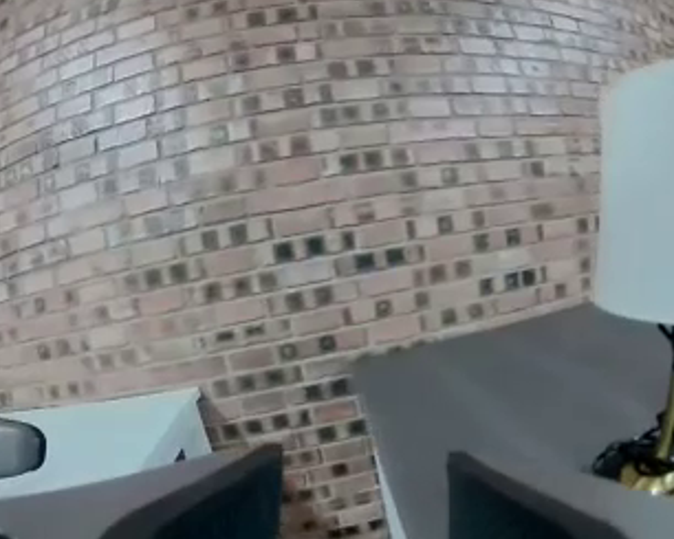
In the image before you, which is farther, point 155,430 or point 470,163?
point 470,163

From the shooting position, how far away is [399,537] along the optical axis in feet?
2.61

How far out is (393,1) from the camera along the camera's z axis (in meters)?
0.77

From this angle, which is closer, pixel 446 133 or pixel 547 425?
pixel 547 425

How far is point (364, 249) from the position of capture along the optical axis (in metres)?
0.80

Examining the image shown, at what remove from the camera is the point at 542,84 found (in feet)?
2.66

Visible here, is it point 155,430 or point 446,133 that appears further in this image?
point 446,133

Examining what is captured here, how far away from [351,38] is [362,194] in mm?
416

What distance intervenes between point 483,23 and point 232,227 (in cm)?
90.0

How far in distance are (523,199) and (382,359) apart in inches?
22.85

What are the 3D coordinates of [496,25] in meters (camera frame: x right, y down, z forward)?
(0.449, -0.724, 0.789)

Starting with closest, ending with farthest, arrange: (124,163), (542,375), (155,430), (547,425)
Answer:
(547,425) < (542,375) < (155,430) < (124,163)

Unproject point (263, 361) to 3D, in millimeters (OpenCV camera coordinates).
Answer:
(-185, 227, 795)

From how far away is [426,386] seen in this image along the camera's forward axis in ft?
1.91

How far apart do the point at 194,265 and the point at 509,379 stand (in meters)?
0.73

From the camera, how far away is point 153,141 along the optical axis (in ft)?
2.44

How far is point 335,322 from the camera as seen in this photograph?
80.4 centimetres

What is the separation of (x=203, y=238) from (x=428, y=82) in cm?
68.7

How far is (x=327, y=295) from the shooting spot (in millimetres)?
799

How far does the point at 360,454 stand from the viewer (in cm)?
82.7

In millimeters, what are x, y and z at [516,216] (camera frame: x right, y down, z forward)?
(486, -150, 825)

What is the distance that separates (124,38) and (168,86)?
22.1 centimetres

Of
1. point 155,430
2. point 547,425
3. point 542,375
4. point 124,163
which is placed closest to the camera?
point 547,425
